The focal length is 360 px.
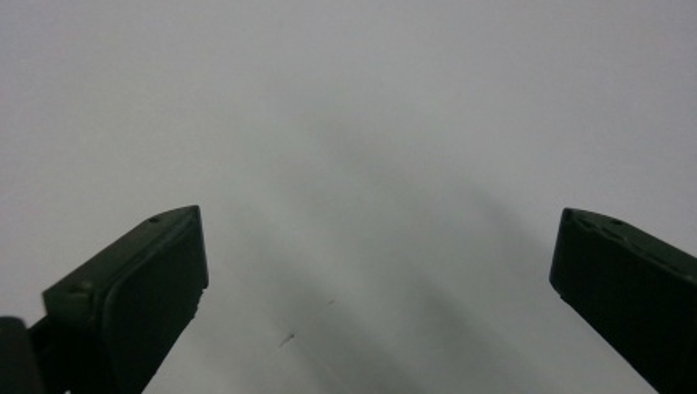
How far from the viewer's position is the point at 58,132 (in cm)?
15.2

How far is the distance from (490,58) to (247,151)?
0.410 feet

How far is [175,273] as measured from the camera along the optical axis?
0.241 ft

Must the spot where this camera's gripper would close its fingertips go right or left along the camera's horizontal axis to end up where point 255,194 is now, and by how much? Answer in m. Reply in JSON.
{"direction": "left", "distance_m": 0.045}

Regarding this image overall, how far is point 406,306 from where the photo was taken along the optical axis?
0.125 m

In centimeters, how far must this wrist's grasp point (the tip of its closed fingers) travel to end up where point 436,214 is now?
3.8

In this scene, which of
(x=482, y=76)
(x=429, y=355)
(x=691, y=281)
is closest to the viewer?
(x=691, y=281)

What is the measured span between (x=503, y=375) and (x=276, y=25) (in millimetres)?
183

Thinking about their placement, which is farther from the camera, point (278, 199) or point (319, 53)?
point (319, 53)

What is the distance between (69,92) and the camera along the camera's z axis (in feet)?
0.529

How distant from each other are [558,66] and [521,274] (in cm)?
10.9

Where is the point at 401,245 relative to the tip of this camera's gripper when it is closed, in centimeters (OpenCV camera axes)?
(1.2, 1.0, 2.2)

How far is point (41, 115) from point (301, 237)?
0.130m

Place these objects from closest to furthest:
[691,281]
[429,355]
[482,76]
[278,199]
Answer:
1. [691,281]
2. [429,355]
3. [278,199]
4. [482,76]

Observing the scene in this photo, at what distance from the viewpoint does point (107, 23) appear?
18.1 cm

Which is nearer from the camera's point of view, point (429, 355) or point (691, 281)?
point (691, 281)

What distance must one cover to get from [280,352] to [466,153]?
106 millimetres

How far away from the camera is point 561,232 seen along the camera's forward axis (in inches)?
3.36

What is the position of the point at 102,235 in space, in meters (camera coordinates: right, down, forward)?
(-0.092, 0.014, 0.133)

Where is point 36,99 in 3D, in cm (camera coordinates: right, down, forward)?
(-14.0, -4.5, 16.0)

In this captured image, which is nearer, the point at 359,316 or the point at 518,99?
the point at 359,316

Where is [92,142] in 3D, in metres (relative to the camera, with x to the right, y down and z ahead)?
(-0.108, -0.024, 0.150)

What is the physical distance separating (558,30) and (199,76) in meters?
0.182

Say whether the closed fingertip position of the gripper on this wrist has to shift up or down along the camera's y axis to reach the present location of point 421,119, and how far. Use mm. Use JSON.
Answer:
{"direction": "up", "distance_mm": 43}

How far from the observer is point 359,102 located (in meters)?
0.161

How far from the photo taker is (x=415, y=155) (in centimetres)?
15.0

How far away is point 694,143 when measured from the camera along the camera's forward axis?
155 millimetres
